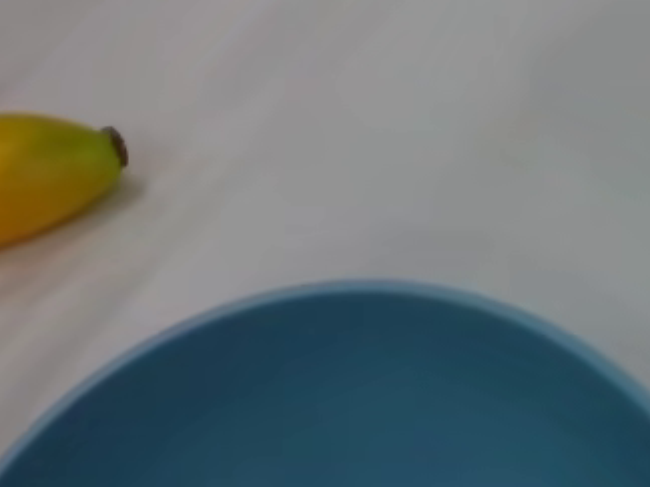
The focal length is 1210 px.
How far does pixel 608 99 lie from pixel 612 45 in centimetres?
2.0

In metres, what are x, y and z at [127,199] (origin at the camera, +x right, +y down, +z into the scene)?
(-0.056, -0.013, 0.351)

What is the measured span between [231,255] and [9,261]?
67 millimetres

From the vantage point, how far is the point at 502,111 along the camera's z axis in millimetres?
330

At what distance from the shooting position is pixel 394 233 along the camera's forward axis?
31.7cm

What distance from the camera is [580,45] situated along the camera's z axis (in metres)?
0.336

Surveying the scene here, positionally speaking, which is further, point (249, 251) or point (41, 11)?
point (41, 11)

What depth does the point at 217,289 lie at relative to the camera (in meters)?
0.323

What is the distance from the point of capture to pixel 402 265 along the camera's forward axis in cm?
31.1

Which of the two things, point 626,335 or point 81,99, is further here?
point 81,99

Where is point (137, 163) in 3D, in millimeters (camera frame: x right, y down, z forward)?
(-54, -23, 358)

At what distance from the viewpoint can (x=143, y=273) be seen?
334mm

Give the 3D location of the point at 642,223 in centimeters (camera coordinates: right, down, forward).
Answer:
(7.9, -0.5, 29.7)

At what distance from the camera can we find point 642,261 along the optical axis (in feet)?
0.955

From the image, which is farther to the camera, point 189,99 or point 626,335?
point 189,99

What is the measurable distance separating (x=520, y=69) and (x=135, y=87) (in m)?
0.120

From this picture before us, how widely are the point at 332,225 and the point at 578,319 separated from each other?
7.3 cm

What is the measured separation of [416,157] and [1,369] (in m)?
0.122

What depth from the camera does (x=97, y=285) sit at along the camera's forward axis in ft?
1.103

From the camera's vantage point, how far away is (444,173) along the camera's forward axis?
324mm

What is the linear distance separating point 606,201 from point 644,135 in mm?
23
